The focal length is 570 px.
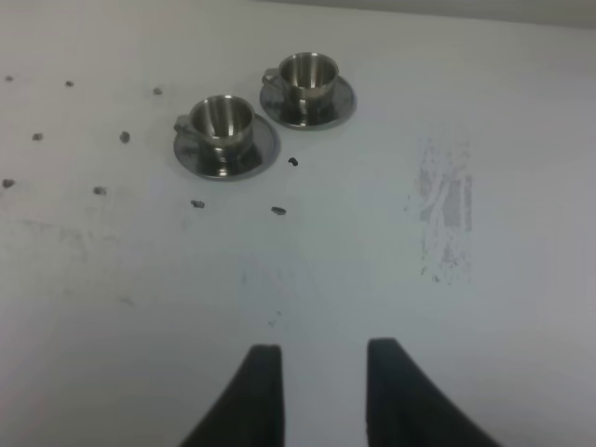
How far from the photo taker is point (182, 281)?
436 mm

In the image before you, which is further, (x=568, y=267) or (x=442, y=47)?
(x=442, y=47)

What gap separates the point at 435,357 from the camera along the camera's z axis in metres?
0.393

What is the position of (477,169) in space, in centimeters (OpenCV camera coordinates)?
(16.0, -4.9, 51.4)

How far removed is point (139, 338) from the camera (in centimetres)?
40.4

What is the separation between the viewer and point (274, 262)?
1.467 feet

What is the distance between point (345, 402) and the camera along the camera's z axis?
0.372 metres

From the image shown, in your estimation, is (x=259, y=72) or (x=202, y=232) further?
(x=259, y=72)

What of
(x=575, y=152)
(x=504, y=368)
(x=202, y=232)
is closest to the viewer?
(x=504, y=368)

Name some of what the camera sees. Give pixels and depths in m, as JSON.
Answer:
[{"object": "teacups", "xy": [221, 116], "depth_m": 0.519}]

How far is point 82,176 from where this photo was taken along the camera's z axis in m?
0.511

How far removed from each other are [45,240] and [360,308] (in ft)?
0.850

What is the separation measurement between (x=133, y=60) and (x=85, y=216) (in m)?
0.228

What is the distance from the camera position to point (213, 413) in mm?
90

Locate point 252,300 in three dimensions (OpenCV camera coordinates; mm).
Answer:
(-35, 57, 424)

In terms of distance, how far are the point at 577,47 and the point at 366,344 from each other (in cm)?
45.7

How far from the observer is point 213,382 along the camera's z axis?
38.2 cm

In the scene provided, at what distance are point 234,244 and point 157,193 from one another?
0.091 meters
